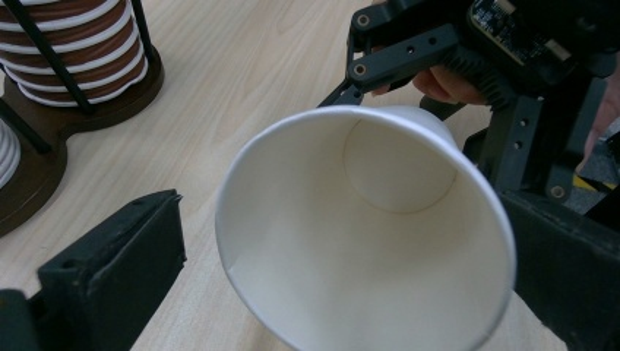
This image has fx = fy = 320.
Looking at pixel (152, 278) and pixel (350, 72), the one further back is pixel (350, 72).
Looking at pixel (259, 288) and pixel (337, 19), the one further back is pixel (337, 19).
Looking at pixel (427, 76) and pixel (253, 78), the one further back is pixel (253, 78).
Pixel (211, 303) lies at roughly 17.4 centimeters from the camera.
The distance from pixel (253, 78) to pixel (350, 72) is 16.2 centimeters.
